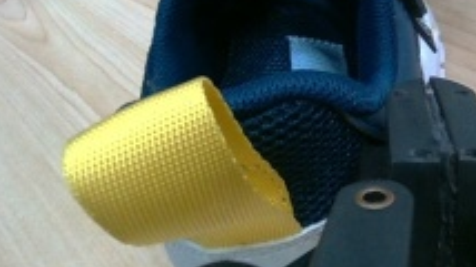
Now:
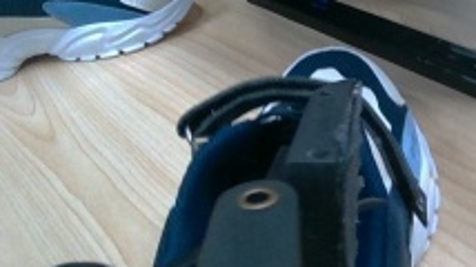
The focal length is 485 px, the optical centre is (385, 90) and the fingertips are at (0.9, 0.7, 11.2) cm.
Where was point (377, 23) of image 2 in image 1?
out of view
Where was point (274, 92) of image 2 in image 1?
out of view
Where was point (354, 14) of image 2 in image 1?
out of view
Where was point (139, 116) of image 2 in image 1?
[132, 14]
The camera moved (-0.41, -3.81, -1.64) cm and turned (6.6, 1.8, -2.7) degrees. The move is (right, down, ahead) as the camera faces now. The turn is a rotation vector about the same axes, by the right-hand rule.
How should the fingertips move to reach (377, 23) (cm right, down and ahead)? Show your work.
Same point in image 1: out of view, so can't triangulate
Depth by eye ≈ 35.3 cm
Right of the camera = (x − centre x) × depth ÷ focal length = (377 − 385) × 35.3 ÷ 485 = -0.6 cm
Down from the camera = (y − centre y) × depth ÷ focal length = (23 − 90) × 35.3 ÷ 485 = -4.9 cm
Offset = (right, down, depth) − fingertips = (-0.6, -4.9, 35.3) − (0.9, 0.7, 11.2) = (-1.5, -5.6, 24.1) cm
Between the fingers? no
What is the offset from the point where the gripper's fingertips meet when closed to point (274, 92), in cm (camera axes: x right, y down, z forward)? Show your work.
Same point in image 1: out of view, so can't triangulate
Depth by eye ≈ 15.2 cm
Right of the camera = (x − centre x) × depth ÷ focal length = (274 − 385) × 15.2 ÷ 485 = -3.5 cm
Down from the camera = (y − centre y) × depth ÷ focal length = (92 − 90) × 15.2 ÷ 485 = 0.1 cm
Offset = (right, down, depth) − fingertips = (-3.5, 0.1, 15.2) − (0.9, 0.7, 11.2) = (-4.4, -0.6, 4.0) cm
Between the fingers? no
